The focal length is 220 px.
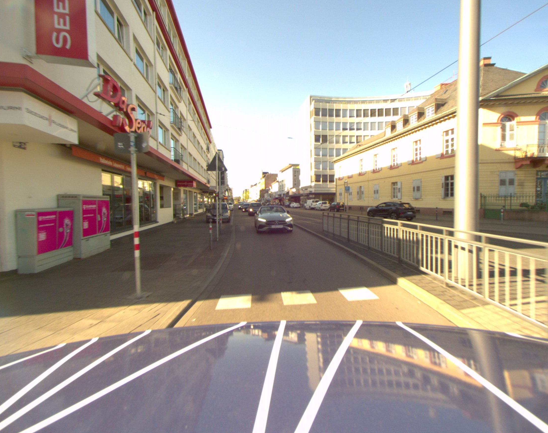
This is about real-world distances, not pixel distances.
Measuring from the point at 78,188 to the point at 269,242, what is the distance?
254 inches

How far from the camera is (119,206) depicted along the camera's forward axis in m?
10.1

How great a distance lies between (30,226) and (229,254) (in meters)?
4.63

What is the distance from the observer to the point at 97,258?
7.03 metres

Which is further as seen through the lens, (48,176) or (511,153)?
(511,153)

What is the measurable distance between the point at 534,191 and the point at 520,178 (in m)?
1.44

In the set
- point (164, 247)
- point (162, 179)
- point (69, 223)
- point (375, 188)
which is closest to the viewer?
point (69, 223)

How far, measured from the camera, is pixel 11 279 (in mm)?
5020

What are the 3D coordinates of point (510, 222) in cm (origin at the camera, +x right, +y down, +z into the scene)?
(1631, 42, 1473)

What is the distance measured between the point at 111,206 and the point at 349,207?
111 feet

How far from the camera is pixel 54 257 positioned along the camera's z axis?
568 cm

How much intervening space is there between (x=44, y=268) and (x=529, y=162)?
1023 inches

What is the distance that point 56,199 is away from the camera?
6.16 m

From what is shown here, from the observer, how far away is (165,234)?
39.0ft

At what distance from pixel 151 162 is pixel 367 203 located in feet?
95.5

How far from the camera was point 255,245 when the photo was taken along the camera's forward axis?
898 centimetres

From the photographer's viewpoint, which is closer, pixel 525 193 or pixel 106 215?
pixel 106 215

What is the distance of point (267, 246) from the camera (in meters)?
8.71

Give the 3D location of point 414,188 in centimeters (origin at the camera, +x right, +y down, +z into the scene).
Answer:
(1496, -297, 2302)

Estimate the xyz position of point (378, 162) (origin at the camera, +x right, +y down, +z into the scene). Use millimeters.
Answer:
(14076, -7256, 29138)

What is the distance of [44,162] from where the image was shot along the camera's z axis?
19.0 feet

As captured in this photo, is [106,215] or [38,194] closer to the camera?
[38,194]

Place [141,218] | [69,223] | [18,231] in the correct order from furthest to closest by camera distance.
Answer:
[141,218], [69,223], [18,231]
